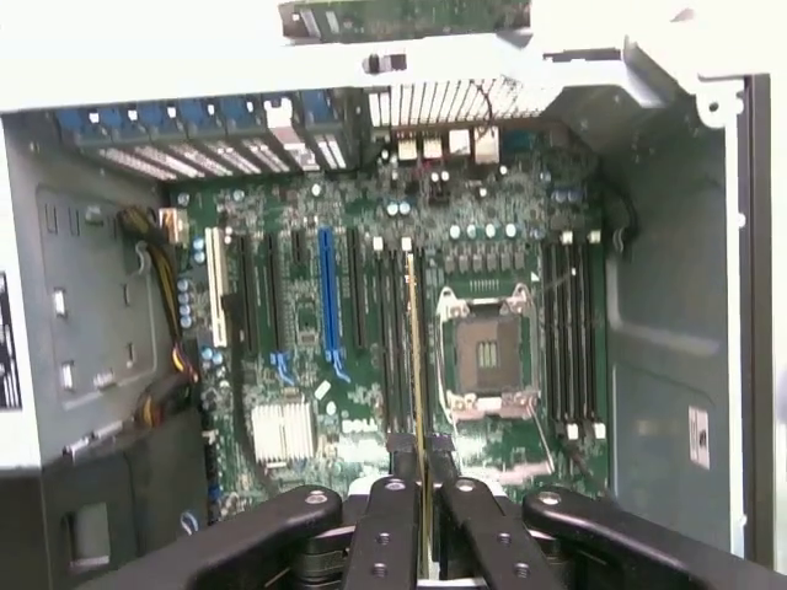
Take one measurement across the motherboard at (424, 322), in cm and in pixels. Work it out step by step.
True span ≈ 31.3 cm
Edge pixels: (193, 338), (604, 310)
Apparent span = sqrt((604 - 193)^2 + (338 - 310)^2) = 412 px
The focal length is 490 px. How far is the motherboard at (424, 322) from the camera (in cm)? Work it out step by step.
Distance from the camera = focal length * true span / apparent span = 490 * 31.3 / 412 = 37.2 cm
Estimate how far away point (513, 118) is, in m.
0.325
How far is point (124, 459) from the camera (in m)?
0.255
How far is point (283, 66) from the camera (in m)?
0.209
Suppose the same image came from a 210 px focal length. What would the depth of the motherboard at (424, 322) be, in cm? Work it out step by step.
Distance from the camera = focal length * true span / apparent span = 210 * 31.3 / 412 = 16.0 cm
